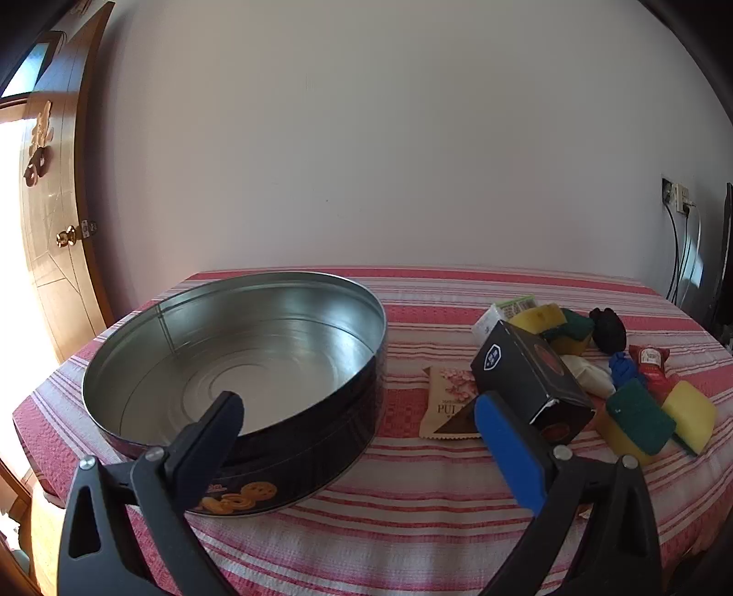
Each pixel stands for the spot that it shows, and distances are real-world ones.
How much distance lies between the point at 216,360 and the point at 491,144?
1.877 feet

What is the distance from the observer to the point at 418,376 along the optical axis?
227mm

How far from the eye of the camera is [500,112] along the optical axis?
386 mm

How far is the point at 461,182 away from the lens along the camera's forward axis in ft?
1.537

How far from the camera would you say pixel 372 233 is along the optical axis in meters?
0.541

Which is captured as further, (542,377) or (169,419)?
(169,419)

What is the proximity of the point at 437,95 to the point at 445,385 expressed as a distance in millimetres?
510

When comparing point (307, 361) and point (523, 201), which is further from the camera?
point (523, 201)

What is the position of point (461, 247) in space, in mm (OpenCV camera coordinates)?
(206, -130, 527)

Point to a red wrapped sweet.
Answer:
(650, 366)

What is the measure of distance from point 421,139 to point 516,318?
39.8 cm

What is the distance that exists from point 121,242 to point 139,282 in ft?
0.492

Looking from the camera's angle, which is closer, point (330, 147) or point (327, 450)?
point (327, 450)

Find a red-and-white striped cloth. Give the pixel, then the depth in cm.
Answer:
(412, 494), 13.1 cm

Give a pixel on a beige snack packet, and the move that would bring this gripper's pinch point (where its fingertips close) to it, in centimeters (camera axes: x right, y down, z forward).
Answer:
(446,399), offset (5.9, 2.3, 4.5)

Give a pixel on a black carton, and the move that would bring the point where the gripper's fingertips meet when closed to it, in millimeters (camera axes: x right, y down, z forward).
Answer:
(531, 380), offset (95, 3, 0)

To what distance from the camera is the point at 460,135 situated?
1.398ft

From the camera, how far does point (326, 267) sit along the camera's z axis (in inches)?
23.02

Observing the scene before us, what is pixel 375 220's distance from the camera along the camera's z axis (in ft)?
1.737

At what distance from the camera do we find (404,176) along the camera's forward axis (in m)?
0.481

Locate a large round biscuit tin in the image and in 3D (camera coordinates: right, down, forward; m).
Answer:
(238, 366), at (-0.124, 0.056, 0.270)

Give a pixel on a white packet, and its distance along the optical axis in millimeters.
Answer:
(588, 374), 176 millimeters

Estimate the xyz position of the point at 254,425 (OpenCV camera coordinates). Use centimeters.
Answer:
(-8.4, 9.1, 20.4)
